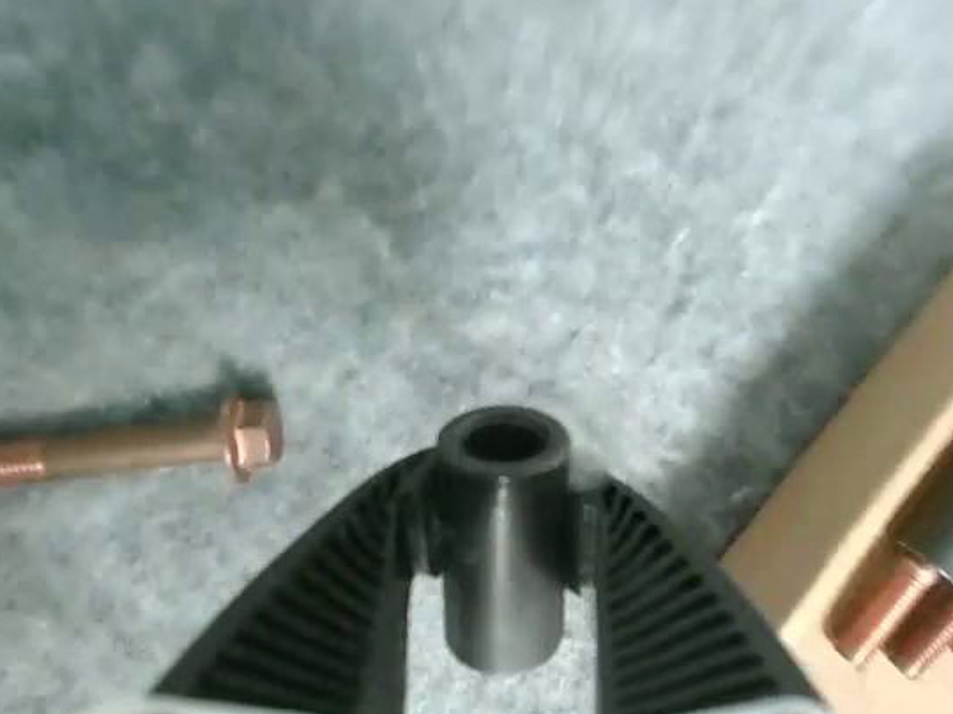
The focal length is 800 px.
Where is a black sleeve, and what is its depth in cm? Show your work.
Position in the image: (501, 566)
Opposite edges: (487, 409), (508, 671)
Apparent size = √((508 - 487)² + (671 - 409)²) = 263 px
Physical size ≈ 4.1 cm
Depth = focal length × physical size / apparent size = 800 × 4.1 / 263 = 12.5 cm
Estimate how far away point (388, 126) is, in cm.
18.6
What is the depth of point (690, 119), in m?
0.199
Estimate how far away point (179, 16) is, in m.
0.177
